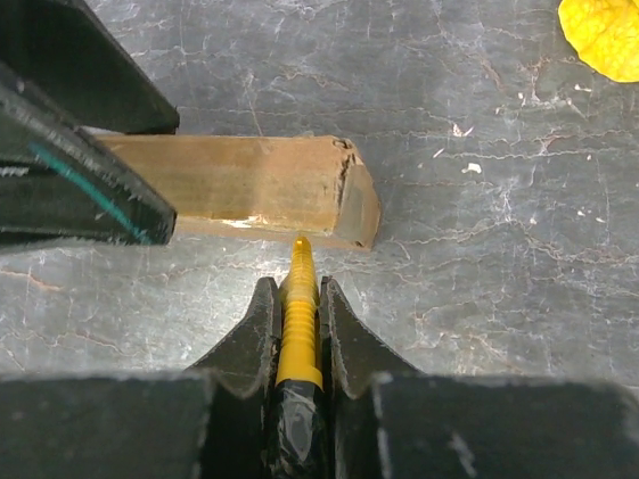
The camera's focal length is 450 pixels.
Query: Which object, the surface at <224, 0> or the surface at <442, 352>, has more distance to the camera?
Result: surface at <224, 0>
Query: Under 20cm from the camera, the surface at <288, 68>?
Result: no
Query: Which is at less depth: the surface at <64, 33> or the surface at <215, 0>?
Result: surface at <64, 33>
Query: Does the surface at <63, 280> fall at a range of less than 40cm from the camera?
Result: yes
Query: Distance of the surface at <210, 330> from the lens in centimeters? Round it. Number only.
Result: 29
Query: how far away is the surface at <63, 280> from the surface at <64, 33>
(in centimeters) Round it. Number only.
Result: 23
